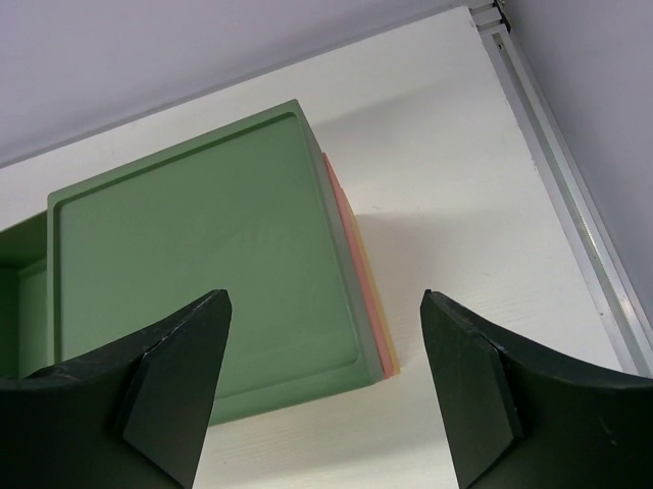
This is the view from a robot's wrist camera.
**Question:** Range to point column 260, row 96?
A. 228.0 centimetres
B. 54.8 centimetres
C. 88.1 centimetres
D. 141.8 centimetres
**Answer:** B

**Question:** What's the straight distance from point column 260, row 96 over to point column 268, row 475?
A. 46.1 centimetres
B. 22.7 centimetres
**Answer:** A

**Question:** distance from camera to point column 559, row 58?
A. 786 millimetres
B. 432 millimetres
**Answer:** B

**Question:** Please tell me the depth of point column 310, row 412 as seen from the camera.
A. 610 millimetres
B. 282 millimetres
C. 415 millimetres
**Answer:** C

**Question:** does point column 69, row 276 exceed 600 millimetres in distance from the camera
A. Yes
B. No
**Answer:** B

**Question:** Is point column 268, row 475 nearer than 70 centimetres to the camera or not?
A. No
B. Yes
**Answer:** B

